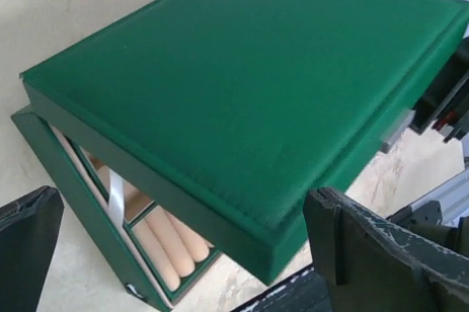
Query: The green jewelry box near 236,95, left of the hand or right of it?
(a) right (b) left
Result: a
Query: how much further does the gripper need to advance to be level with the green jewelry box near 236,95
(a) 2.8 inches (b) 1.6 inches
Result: a
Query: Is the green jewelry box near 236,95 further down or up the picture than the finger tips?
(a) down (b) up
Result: b
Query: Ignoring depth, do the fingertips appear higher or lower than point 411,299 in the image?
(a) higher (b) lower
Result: a
